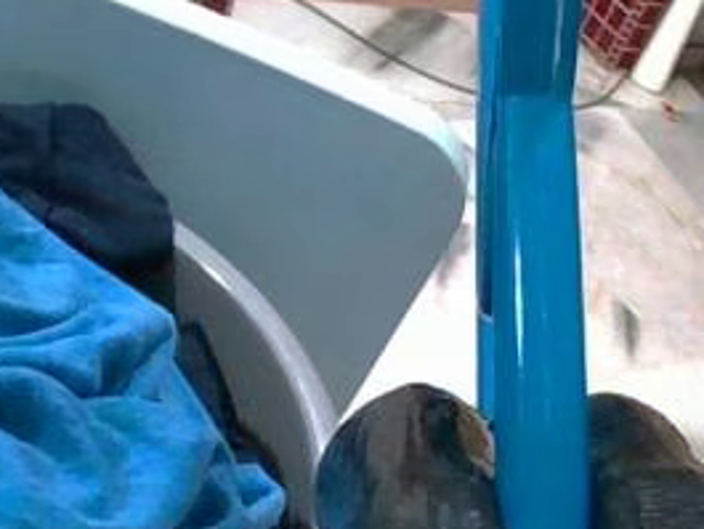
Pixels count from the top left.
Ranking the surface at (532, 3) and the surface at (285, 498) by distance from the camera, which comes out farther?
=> The surface at (285, 498)
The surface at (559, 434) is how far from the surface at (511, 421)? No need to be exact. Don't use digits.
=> Four millimetres
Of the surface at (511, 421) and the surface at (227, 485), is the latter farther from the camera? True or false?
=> True
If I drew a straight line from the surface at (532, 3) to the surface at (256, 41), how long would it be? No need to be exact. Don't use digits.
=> Three hundred eighty millimetres
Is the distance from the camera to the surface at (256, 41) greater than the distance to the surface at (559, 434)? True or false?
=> True
